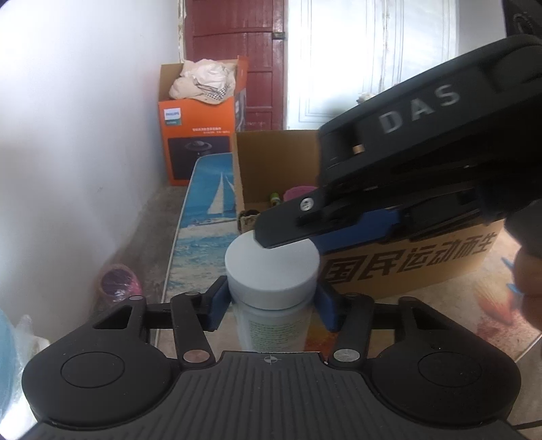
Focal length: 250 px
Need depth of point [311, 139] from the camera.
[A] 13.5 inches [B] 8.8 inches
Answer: A
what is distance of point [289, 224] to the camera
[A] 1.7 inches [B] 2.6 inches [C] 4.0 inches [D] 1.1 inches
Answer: C
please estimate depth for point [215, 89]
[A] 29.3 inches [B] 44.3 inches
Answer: B
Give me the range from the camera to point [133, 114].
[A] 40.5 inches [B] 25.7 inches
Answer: A
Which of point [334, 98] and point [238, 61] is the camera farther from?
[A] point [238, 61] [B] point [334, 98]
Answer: B
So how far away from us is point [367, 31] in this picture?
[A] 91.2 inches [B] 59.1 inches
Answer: B
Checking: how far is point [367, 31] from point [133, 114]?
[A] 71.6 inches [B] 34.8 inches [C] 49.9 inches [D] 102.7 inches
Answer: A
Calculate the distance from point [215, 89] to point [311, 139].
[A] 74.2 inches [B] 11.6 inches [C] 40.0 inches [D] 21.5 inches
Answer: C
